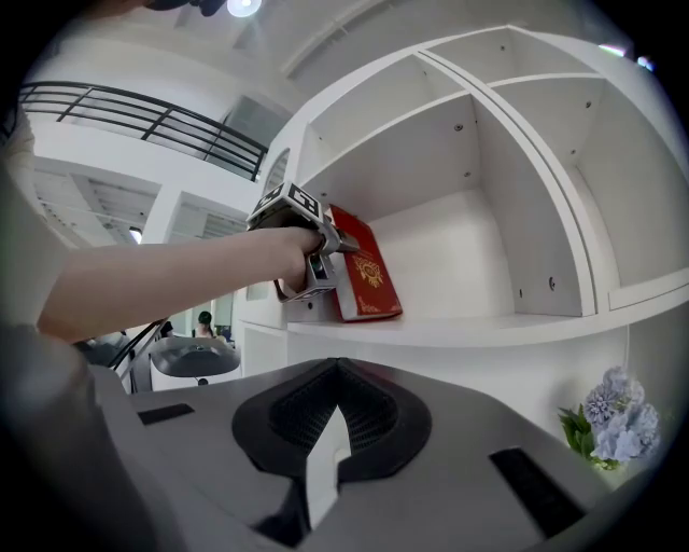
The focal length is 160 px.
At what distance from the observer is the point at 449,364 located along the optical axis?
28.8 centimetres

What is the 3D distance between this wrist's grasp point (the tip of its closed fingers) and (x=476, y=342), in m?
0.12

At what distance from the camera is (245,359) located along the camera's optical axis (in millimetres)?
429

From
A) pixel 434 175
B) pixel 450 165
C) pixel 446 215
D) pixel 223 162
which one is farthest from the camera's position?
pixel 223 162

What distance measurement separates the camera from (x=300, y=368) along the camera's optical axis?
0.304 feet

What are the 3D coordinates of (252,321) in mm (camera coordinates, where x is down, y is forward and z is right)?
(123, 377, -235)

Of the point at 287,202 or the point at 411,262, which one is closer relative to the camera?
the point at 287,202

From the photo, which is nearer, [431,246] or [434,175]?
[434,175]

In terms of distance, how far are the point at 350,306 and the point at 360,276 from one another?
6.6 cm

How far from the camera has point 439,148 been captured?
230 millimetres

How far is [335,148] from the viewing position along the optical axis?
52.1 centimetres

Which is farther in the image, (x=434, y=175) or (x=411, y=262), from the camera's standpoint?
(x=411, y=262)

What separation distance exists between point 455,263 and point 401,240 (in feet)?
0.50

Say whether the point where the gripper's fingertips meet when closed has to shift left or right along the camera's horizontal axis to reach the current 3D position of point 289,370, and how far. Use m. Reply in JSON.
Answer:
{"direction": "left", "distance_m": 0.027}

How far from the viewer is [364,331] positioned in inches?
6.95

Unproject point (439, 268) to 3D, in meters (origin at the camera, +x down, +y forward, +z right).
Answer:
(-0.012, 0.346, 0.222)

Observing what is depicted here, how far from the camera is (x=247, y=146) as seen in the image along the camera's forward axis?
1.89m

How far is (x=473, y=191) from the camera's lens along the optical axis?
1.015 ft

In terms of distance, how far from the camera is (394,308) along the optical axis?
1.161 feet

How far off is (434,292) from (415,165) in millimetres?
279

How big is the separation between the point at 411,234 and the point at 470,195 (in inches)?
7.09

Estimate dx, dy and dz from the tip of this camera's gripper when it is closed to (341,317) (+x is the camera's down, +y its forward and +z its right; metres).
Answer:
(0.027, 0.187, 0.003)

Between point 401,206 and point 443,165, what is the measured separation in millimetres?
157

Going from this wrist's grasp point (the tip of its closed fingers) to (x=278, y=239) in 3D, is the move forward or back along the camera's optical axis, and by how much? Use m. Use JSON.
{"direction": "forward", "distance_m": 0.068}

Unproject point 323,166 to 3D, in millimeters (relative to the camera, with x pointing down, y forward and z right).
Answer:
(-224, 303, -43)

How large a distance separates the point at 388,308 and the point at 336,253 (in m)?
0.16

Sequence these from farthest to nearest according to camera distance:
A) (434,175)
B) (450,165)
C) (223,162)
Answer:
(223,162) > (434,175) > (450,165)
